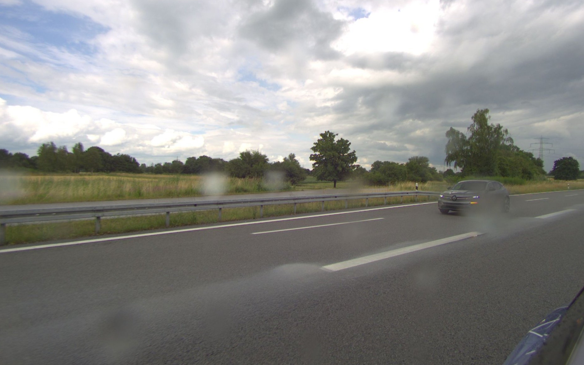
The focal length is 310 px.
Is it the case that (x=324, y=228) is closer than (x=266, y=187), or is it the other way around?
(x=324, y=228)

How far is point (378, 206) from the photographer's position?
55.8 ft

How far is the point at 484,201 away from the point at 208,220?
11.1 metres

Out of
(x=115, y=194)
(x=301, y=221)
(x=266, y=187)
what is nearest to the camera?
(x=301, y=221)

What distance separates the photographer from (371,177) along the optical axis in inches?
2497

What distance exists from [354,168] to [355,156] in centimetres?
188

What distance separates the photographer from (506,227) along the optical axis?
9.56 m

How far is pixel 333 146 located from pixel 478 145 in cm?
4174

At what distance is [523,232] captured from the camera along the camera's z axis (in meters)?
8.78

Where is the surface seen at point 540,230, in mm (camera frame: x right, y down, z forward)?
(7121, 1337, 9011)

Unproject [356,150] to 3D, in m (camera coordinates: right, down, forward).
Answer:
(10.76, -5.14, 51.51)

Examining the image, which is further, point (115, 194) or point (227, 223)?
point (115, 194)

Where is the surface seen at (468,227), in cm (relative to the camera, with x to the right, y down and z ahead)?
(541, 132, 959)

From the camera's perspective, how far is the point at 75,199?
55.0 feet

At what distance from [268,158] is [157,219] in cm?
5322

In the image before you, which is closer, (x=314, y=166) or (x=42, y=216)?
(x=42, y=216)

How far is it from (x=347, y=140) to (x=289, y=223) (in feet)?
144

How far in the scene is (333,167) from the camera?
5069 cm

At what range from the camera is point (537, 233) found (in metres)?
8.51

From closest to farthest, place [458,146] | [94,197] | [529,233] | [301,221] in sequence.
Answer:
[529,233] < [301,221] < [94,197] < [458,146]

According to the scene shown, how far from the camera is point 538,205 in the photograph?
1725cm

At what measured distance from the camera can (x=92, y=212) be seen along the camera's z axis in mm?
8627

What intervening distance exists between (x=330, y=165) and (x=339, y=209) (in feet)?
117
